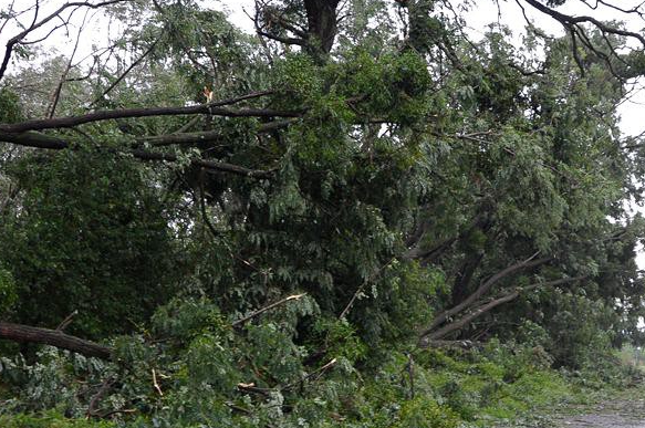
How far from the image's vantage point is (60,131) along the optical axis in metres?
12.8

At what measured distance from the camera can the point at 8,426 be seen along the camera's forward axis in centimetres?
814

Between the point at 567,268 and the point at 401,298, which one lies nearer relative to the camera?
the point at 401,298

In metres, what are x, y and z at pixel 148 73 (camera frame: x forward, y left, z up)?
(24.36, 4.65, 3.77)

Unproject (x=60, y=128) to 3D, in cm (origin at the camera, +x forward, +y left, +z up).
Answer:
(1247, 358, 116)

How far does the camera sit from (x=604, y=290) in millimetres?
29480

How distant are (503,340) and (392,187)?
16.9 metres

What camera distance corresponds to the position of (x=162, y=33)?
14.5 metres

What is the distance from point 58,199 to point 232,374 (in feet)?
14.4

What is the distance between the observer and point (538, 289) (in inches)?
1092

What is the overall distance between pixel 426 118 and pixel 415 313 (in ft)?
11.6

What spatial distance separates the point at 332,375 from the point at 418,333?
6413mm

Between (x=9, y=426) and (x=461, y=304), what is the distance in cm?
1964

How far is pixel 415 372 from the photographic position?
1411 cm

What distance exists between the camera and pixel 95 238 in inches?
509

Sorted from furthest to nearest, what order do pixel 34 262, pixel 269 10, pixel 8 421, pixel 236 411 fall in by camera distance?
pixel 269 10 > pixel 34 262 > pixel 236 411 > pixel 8 421

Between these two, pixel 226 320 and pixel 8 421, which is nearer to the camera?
pixel 8 421

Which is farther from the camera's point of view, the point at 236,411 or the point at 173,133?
the point at 173,133

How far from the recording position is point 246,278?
43.9 feet

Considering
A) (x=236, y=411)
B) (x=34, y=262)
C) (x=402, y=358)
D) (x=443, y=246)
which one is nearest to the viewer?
(x=236, y=411)

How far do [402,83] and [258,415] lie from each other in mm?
5365

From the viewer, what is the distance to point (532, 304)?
2881 centimetres

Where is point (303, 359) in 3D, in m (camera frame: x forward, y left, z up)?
(11.81, 0.25, -1.93)
